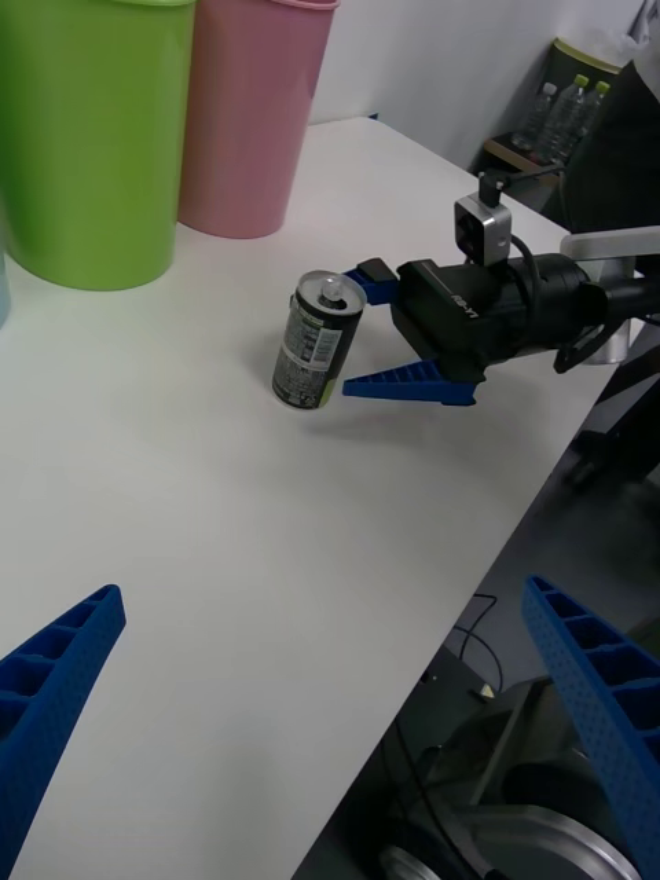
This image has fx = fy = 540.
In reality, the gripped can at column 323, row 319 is 4.9 cm wide.
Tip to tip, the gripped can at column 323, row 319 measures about 11.0 cm.
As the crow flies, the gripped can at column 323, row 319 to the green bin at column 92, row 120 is 21.3 cm.
